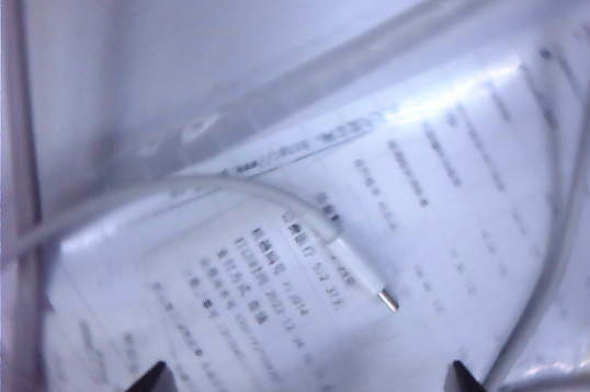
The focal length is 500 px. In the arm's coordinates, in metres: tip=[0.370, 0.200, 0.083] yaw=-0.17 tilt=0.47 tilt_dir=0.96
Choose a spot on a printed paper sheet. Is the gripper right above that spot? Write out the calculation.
Printed paper sheet: pixel (460, 242)
Going straight down, the gripper lands at: (293, 287)
Gap right in the image ≈ 0.047 m
Gap up in the image ≈ 0.012 m
Image right, in the arm's axes = (cos(yaw), sin(yaw)) = (cos(-0.17), sin(-0.17)) = (0.986, -0.169)
Image up, in the arm's axes = (-sin(yaw), cos(yaw)) = (0.169, 0.986)
Move = gap right × image right + gap up × image up = 0.047 × (0.986, -0.169) + 0.012 × (0.169, 0.986) = (0.048, 0.004) m
Target = tip + move = (0.370, 0.200) + (0.048, 0.004) = (0.418, 0.204) m
Distance to move = √(0.048² + 0.004²) = 0.048 m
Lined up (within 0.02 m)? 0.048 ≥ 0.02, so no
